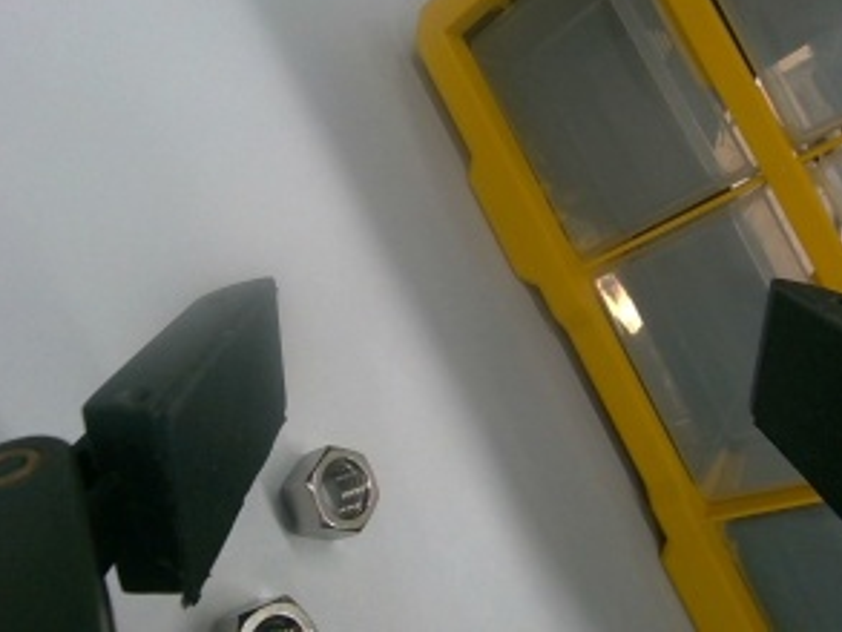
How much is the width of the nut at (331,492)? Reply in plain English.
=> In reality, the nut at (331,492) is 2.3 cm wide.
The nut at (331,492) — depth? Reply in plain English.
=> The camera's distance to the nut at (331,492) comes out to 16.9 cm.
